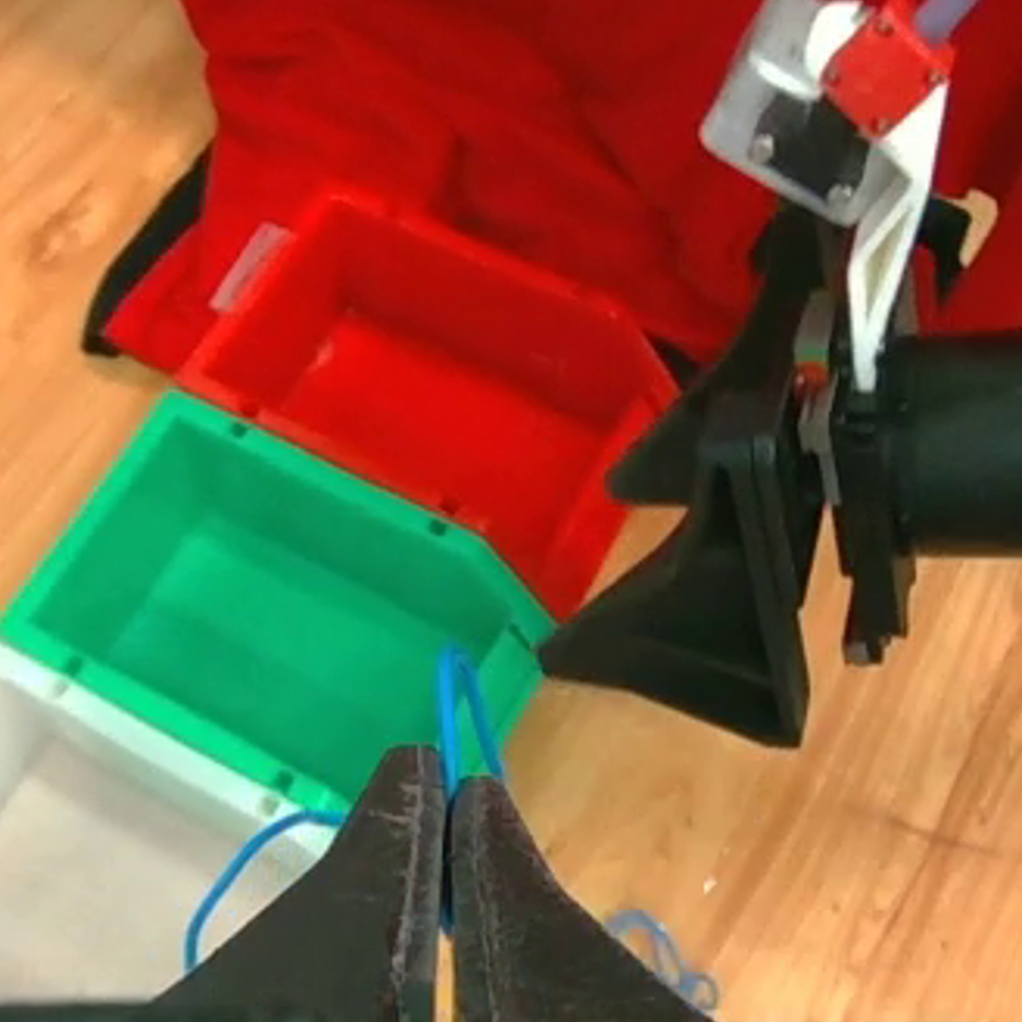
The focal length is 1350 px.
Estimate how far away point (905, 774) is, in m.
0.555
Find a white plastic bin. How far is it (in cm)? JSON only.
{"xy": [20, 867], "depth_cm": 53.6}
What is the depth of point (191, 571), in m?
0.584
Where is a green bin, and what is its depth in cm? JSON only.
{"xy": [250, 596], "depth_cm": 58.1}
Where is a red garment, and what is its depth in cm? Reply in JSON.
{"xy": [472, 20], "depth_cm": 57.6}
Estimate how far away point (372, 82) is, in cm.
60.3
